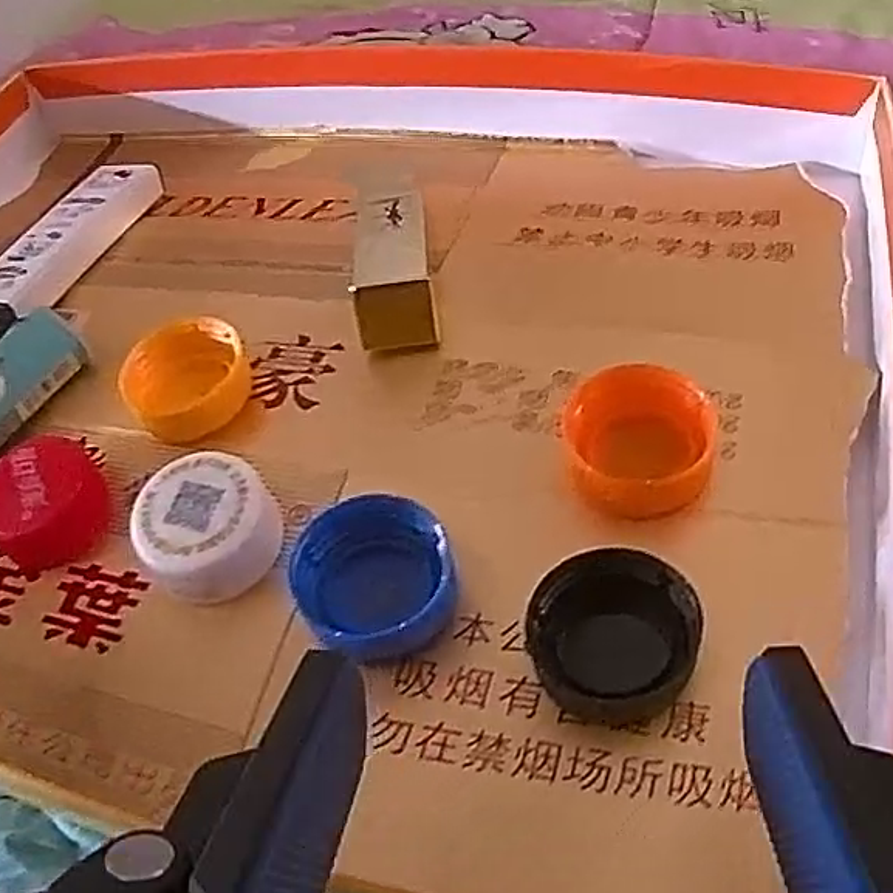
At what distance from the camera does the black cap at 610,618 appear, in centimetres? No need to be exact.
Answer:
Close to 17 cm.
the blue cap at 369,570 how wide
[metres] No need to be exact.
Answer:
0.03 m or so.
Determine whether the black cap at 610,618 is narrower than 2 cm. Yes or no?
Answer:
No.
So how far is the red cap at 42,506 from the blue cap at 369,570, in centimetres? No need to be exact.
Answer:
Best guess: 8 cm.
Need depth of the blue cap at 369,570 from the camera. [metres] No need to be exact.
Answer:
0.17 m.
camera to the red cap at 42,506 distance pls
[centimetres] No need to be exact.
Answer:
Roughly 18 cm from the viewpoint.
